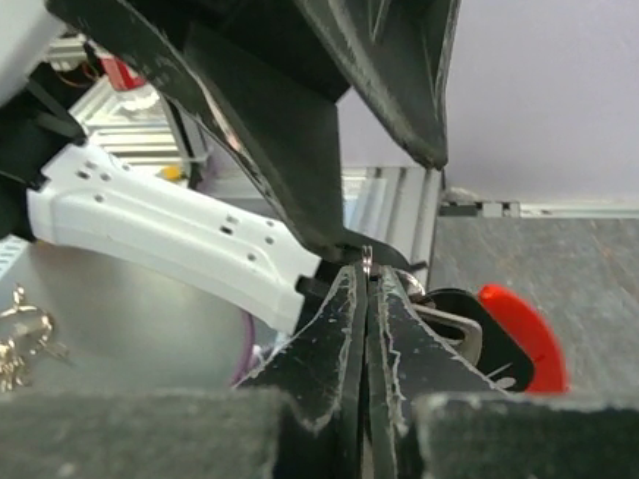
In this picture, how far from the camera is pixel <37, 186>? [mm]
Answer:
about 423 mm
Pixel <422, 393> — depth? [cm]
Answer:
about 7.8 cm
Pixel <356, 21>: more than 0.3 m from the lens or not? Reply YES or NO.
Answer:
NO
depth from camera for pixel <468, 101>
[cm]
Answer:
about 66.5 cm
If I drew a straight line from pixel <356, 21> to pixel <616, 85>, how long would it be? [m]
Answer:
about 0.545 m
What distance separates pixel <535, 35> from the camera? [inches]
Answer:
about 23.6 in
